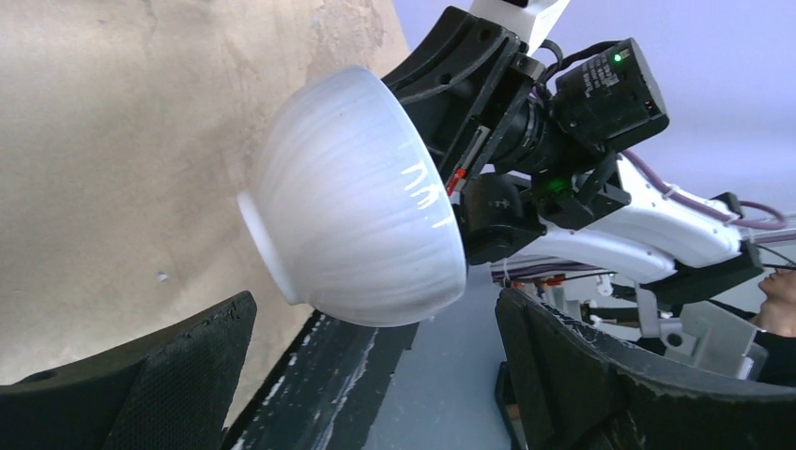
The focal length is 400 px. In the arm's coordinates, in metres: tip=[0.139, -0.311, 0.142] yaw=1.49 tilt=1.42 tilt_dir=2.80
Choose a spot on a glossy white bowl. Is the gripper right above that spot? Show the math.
Glossy white bowl: pixel (346, 210)
Spot straight below the gripper: (341, 303)
Gap right in the picture: about -0.028 m
Gap up in the picture: about 0.023 m
Picture right, in the arm's axes = (cos(yaw), sin(yaw)) = (cos(1.49), sin(1.49)) = (0.081, 0.997)
Picture up, in the arm's axes = (-sin(yaw), cos(yaw)) = (-0.997, 0.081)
Move = gap right * picture right + gap up * picture up = -0.028 * (0.081, 0.997) + 0.023 * (-0.997, 0.081) = (-0.025, -0.026) m
New position = tip + move = (0.139, -0.311) + (-0.025, -0.026) = (0.114, -0.337) m
Length of the move = sqrt((-0.025)^2 + (-0.026)^2) = 0.036 m
Lined up (within 0.02 m)? 0.036 >= 0.02, so no
